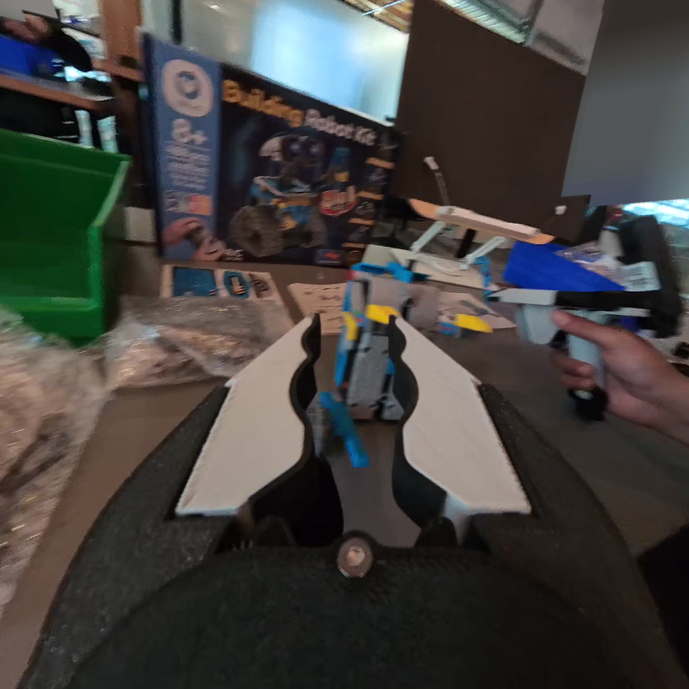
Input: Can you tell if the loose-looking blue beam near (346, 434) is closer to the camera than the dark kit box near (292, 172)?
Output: yes
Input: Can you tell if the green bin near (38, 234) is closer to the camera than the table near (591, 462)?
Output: no
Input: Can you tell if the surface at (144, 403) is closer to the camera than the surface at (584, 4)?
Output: yes
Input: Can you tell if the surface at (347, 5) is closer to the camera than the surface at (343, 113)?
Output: no
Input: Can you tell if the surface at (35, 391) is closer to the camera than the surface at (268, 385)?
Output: no
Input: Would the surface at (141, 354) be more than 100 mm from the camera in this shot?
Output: yes
